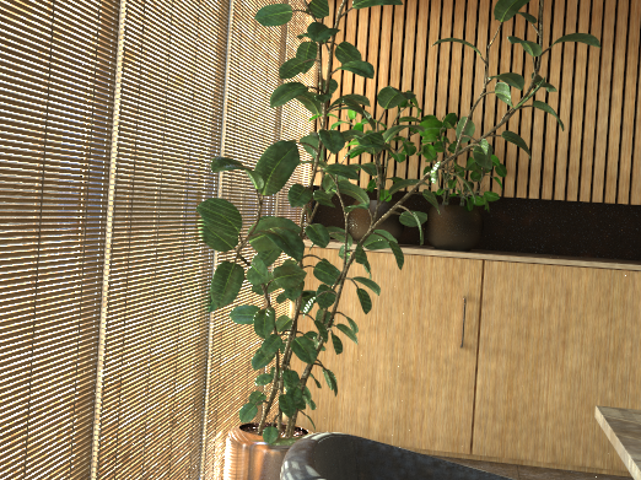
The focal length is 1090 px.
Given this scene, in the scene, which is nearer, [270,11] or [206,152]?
[206,152]

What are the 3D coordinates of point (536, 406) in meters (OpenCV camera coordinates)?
(1.30, 1.01, 6.77)

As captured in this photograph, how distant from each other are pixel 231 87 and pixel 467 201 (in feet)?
10.1

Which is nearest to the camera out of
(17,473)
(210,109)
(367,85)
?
(17,473)

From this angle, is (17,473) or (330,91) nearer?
(17,473)

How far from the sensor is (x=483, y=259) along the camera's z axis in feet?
22.4

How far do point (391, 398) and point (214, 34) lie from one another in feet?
10.4

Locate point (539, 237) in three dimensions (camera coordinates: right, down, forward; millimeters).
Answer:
(1477, -19, 7532)

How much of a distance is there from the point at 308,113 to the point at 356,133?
1447 mm

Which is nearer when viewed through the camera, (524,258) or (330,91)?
(330,91)

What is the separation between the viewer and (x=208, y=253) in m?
4.60

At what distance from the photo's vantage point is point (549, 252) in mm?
7527

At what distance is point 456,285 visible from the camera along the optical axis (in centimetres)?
681

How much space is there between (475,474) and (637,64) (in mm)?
5207

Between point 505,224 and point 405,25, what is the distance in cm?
154

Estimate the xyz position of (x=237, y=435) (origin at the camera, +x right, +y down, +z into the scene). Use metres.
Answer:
(-0.38, 0.90, 5.04)

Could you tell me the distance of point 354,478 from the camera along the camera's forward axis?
2807 millimetres

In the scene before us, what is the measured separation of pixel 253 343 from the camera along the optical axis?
228 inches

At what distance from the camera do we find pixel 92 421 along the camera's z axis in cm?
325

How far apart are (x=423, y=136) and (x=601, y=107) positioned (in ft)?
3.80

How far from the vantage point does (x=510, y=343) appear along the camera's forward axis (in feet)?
22.2

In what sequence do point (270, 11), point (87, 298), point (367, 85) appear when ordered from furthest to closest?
point (367, 85)
point (270, 11)
point (87, 298)

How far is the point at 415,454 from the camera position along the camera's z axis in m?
2.84
